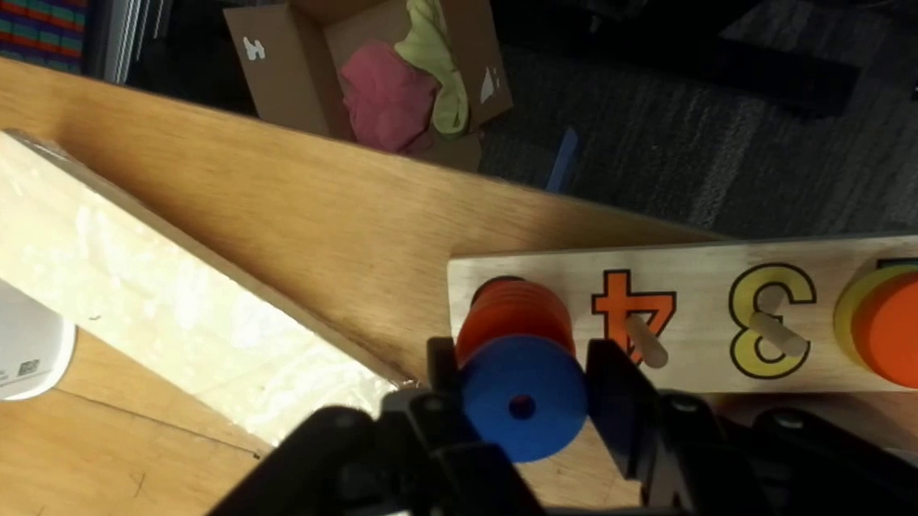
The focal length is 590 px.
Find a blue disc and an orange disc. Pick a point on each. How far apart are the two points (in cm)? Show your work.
Blue disc: at (523, 384), depth ≈ 16.0 cm
Orange disc: at (894, 313), depth ≈ 17.8 cm
Offset across the image ≈ 11.6 cm
Depth offset = 17.8 - 16.0 = 1.8 cm
Total distance = √(offset across the image² + depth offset²) = √(11.6² + 1.8²) = 11.7 cm
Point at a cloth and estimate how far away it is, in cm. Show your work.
Pixel: (390, 92)
Opposite edges: (344, 91), (432, 102)
Span in pixels = √((432 - 344)² + (102 - 91)²) = 89 px
True span ≈ 15.7 cm
Distance = focal length × true span / span in pixels = 590 × 15.7 / 89 = 104.1 cm
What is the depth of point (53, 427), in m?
0.29
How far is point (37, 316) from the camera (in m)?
0.25
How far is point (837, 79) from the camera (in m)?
0.92
